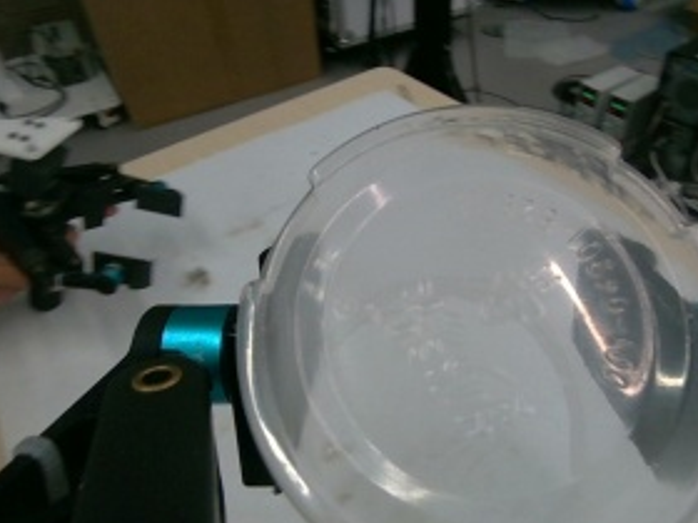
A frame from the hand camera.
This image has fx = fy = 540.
Operator: At what distance from the camera does the spot at 8,392 appear (feet)?
Robot: The estimated depth of the spot at 8,392 from the camera is 1.4ft.
Operator: the depth at the spot at 158,70 (feet)?
Robot: Looking through the camera, the spot at 158,70 is about 5.8ft away.
Operator: Give me the range from the camera to the spot at 621,33. Answer in feet.
Robot: The distance from the camera to the spot at 621,33 comes out to 7.5ft.
Operator: Distance from camera: which is greater, the spot at 76,41 or the spot at 514,496?
Robot: Ranking the spot at 76,41 and the spot at 514,496 by depth, the farther comes out as the spot at 76,41.
Operator: Along the viewing direction, how far away is the spot at 407,282 (feet)?
Robot: The camera is separated from the spot at 407,282 by 0.3ft.
Operator: Looking at this photo, what's the depth of the spot at 355,36 (feet)?
Robot: The spot at 355,36 appears at a camera distance of 6.7ft.
